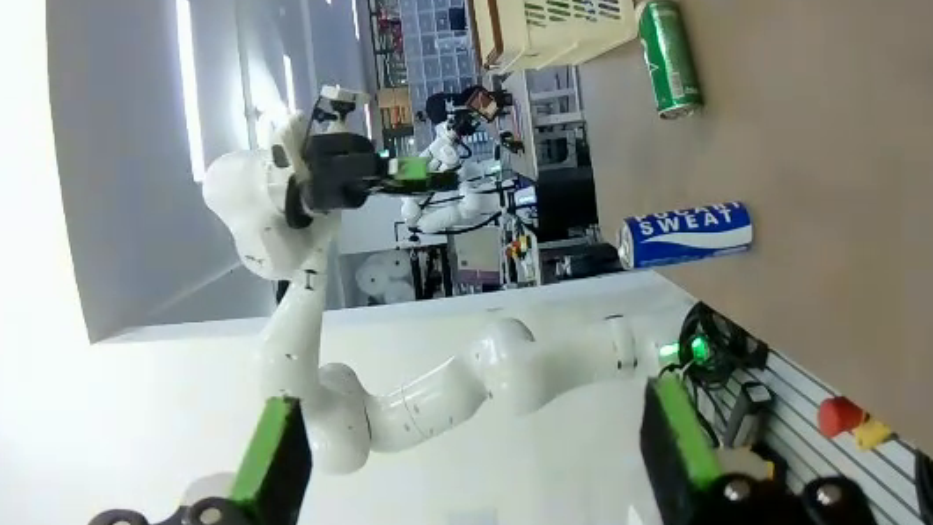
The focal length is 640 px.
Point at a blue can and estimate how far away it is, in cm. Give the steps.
Position in the image: (687, 235)
Edge pixels: (681, 211), (689, 260)
Size in the image = sqrt((689 - 681)**2 + (260 - 211)**2) = 50 px
True size ~ 4.6 cm
Depth = focal length * true size / size in the image = 640 * 4.6 / 50 = 58.9 cm
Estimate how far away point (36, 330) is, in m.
2.284
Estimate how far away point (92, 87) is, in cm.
252.3
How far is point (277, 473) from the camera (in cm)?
10.6
